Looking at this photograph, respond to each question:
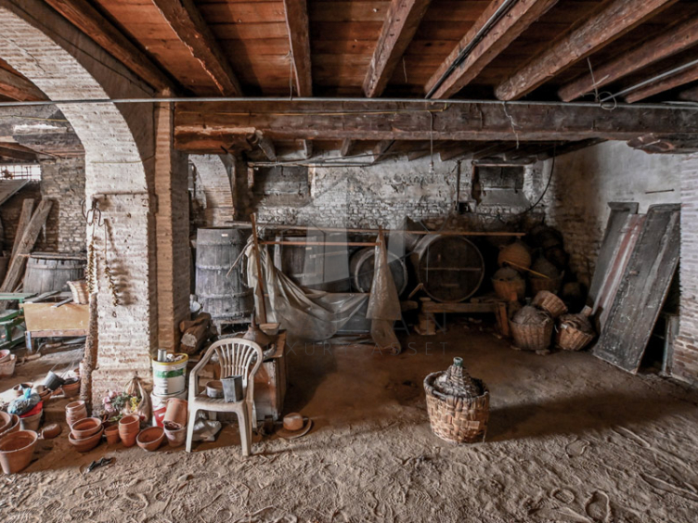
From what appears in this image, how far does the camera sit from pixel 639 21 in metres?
1.83

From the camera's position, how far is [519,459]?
2606 mm

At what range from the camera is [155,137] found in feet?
10.2

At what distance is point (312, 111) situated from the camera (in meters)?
3.13

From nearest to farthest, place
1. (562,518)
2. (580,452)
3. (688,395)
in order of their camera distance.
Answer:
(562,518)
(580,452)
(688,395)

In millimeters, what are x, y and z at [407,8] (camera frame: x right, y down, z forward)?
(292, -1272, 1765)

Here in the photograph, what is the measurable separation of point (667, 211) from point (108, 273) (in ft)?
20.1

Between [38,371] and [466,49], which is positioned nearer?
[466,49]

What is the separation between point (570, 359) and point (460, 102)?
11.5ft

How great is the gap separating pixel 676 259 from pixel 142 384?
5735mm

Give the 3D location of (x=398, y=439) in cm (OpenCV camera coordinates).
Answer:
(41, 145, 286)

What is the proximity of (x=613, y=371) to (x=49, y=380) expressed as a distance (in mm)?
6053

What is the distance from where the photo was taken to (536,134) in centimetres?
329

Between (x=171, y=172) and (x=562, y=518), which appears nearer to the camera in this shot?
(x=562, y=518)

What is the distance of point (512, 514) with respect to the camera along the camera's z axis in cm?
212

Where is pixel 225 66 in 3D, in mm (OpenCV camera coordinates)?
(-901, -1422, 2559)

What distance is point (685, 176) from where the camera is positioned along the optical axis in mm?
3826

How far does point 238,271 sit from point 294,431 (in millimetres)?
2225

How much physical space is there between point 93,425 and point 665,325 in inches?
232

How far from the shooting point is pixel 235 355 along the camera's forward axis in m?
2.96

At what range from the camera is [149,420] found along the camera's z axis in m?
3.02

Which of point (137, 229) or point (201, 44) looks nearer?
point (201, 44)

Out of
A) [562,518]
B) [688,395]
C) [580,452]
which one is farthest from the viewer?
[688,395]
